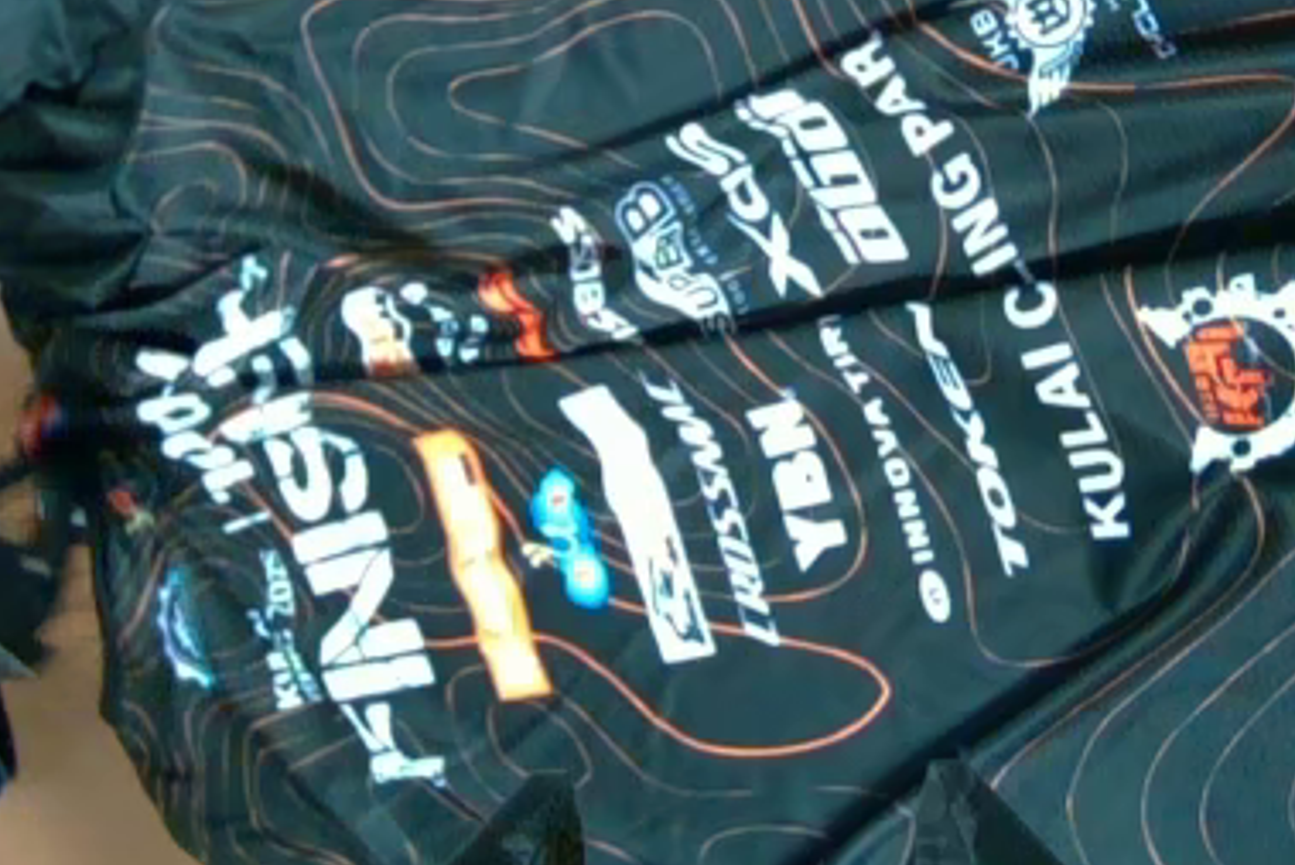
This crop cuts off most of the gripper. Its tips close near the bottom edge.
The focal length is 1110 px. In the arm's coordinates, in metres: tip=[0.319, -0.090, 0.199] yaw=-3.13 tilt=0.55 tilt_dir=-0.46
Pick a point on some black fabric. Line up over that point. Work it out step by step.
Black fabric: at (1156, 223)
Where the gripper would land: (1152, 448)
Error right in the picture: about -0.002 m
Error up in the picture: about 0.055 m
Picture right, in the arm's axes = (cos(yaw), sin(yaw)) = (cos(-3.13), sin(-3.13)) = (-1.000, -0.012)
Picture up, in the arm's axes = (-sin(yaw), cos(yaw)) = (0.012, -1.000)
Move = error right * picture right + error up * picture up = -0.002 * (-1.000, -0.012) + 0.055 * (0.012, -1.000) = (0.003, -0.055) m
New position = tip + move = (0.319, -0.090) + (0.003, -0.055) = (0.322, -0.145) m
Length of the move = sqrt(0.003^2 + (-0.055)^2) = 0.055 m
Lined up before the move (within 0.02 m)? 0.055 >= 0.02, so no
